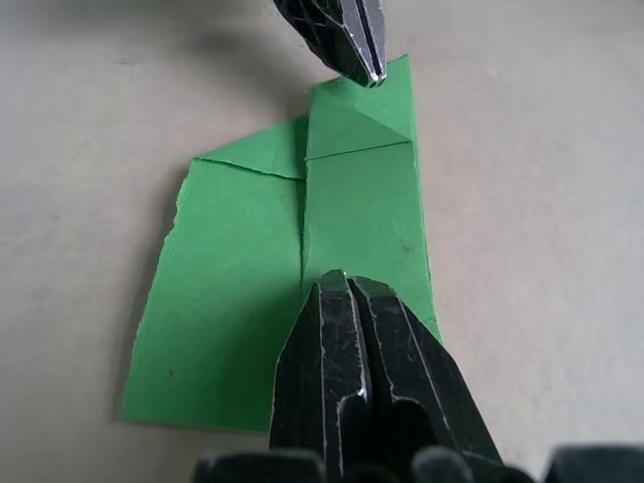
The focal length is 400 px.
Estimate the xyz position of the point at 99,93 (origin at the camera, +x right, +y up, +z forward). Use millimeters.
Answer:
(-80, 53, 141)

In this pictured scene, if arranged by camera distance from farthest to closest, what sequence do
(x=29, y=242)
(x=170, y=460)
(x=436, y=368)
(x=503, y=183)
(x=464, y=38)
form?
1. (x=464, y=38)
2. (x=503, y=183)
3. (x=29, y=242)
4. (x=170, y=460)
5. (x=436, y=368)

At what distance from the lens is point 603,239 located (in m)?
0.134

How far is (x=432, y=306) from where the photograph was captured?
0.110 meters

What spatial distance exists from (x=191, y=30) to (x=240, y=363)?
137 mm

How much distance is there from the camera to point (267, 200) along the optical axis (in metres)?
0.124

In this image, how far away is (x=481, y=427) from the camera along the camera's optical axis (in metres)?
0.057

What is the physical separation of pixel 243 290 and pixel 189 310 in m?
0.015

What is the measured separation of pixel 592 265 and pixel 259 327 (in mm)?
109

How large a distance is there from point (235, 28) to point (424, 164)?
3.88 inches

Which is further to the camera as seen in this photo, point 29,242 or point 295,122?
point 295,122

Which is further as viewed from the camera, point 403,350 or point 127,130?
point 127,130

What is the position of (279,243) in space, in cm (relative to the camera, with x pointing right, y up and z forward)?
(-1.2, -0.1, 11.2)

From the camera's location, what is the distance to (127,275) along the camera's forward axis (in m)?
0.107

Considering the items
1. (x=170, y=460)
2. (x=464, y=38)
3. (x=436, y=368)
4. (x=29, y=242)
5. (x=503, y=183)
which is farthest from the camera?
(x=464, y=38)

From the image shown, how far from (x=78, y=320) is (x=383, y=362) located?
0.263 ft

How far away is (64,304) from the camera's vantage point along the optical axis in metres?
0.101

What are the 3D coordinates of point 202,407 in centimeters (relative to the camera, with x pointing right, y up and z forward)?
(-2.7, -3.9, 9.0)

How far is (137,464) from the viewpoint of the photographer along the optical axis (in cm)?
8.4

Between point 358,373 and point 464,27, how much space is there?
0.184 metres

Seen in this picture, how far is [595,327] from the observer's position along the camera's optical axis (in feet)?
0.384

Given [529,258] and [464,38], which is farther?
[464,38]

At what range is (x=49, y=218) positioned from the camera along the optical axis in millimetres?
114
